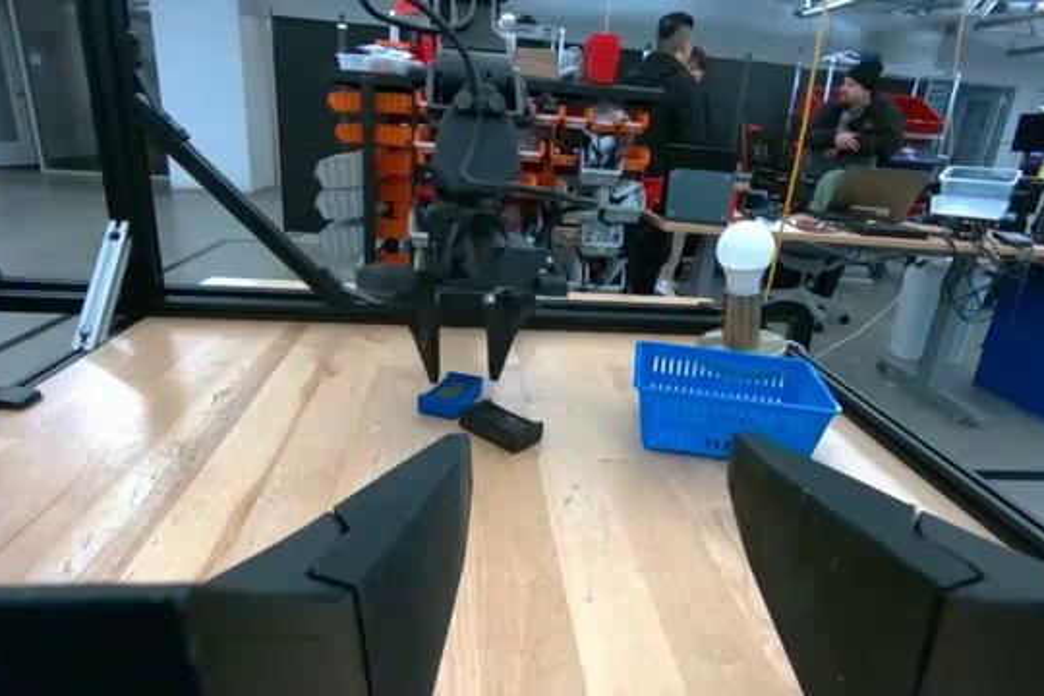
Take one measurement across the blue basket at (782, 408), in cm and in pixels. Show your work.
Physical size ≈ 14.0 cm
Edge pixels: (641, 394), (833, 416)
Size in the image = √((833 − 641)² + (416 − 394)²) = 193 px
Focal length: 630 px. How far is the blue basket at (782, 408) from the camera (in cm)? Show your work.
Depth = focal length × physical size ÷ size in the image = 630 × 14.0 ÷ 193 = 45.7 cm
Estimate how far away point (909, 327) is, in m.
3.05
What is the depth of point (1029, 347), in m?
2.81
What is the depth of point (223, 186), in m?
0.68
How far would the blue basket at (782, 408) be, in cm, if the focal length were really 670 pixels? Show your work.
Depth = focal length × physical size ÷ size in the image = 670 × 14.0 ÷ 193 = 48.6 cm
